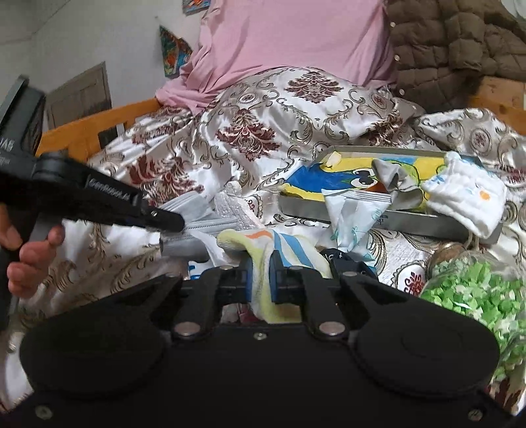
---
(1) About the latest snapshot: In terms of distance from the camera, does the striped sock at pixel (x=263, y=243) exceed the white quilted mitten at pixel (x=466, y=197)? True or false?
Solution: false
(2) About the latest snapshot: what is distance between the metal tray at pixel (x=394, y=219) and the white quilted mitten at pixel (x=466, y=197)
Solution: 11.2 centimeters
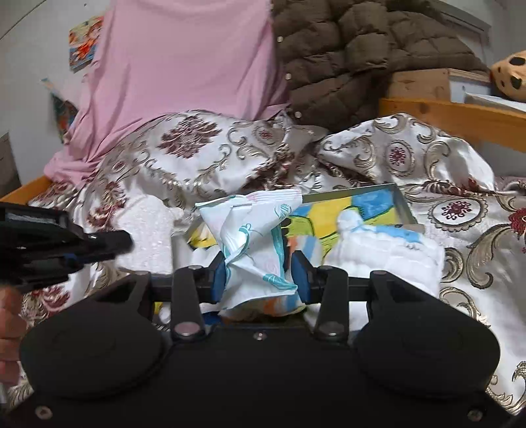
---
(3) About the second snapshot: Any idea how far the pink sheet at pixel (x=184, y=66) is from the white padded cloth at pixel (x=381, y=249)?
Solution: 98.3 centimeters
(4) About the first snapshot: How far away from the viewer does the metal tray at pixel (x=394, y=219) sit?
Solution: 30.8 centimeters
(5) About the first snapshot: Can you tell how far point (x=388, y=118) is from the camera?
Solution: 59.1 centimeters
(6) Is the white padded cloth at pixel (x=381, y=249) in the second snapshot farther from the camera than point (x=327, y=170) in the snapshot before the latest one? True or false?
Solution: false
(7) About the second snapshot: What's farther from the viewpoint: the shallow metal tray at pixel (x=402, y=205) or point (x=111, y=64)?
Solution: point (x=111, y=64)
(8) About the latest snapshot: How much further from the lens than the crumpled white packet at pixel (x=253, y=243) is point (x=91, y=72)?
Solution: 57.1 centimeters
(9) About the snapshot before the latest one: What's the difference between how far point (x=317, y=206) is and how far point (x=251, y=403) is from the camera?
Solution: 34.3 centimeters
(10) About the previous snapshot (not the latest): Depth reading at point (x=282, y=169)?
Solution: 54.7 centimeters
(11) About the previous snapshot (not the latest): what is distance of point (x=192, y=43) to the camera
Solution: 103.8 centimeters
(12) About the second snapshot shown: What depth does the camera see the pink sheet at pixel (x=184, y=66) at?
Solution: 85.0 centimeters
